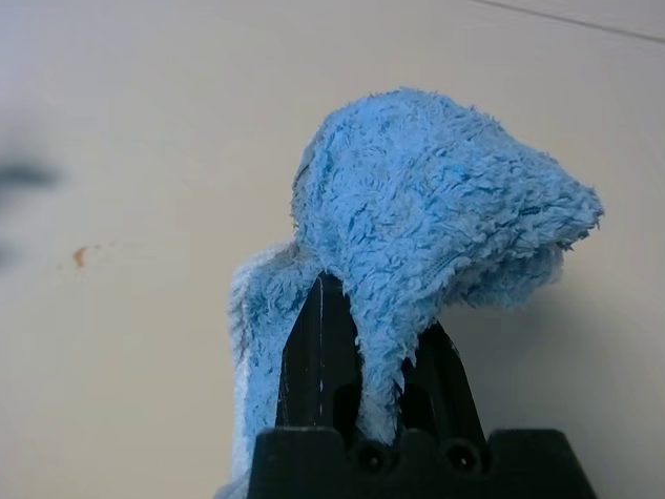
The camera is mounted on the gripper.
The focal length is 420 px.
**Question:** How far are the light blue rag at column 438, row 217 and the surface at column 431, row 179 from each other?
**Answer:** Roughly 1.1 cm in a straight line.

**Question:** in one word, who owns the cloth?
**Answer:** unknown

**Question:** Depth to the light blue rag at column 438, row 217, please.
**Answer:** Somewhere near 9.4 cm.

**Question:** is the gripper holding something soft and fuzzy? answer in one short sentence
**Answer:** yes, it's holding a fuzzy cloth.

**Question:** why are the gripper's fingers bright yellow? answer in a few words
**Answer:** they're black, not yellow

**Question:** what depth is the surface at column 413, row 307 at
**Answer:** 8.9 cm.

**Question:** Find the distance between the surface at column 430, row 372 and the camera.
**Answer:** About 8.4 cm from the camera.

